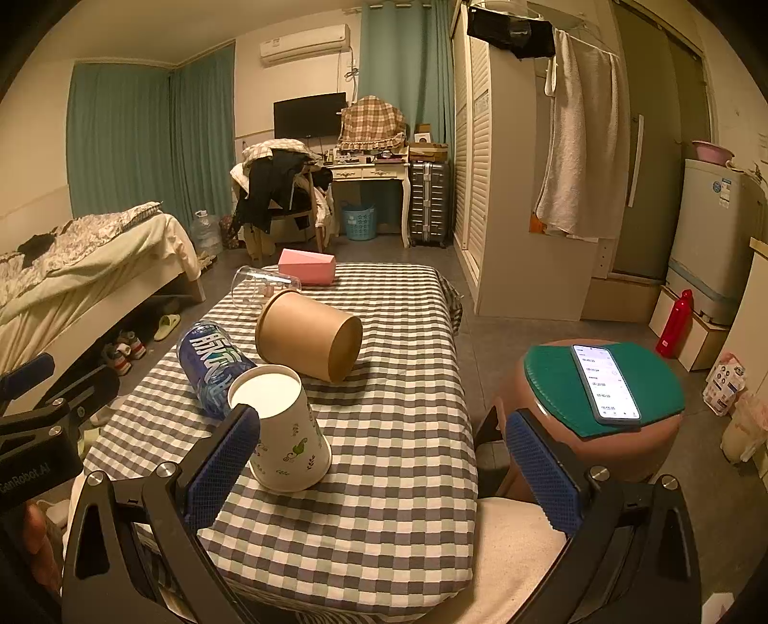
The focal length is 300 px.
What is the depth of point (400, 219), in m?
2.591
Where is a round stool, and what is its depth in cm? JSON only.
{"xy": [622, 447], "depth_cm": 24.8}
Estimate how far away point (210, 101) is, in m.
2.214
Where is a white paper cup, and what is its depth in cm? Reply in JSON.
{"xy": [292, 458], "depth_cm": 18.0}
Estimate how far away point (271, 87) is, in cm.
210.8
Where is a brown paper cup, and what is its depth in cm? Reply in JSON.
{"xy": [302, 334], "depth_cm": 27.2}
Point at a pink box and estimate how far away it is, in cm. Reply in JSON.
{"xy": [310, 267], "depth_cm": 50.2}
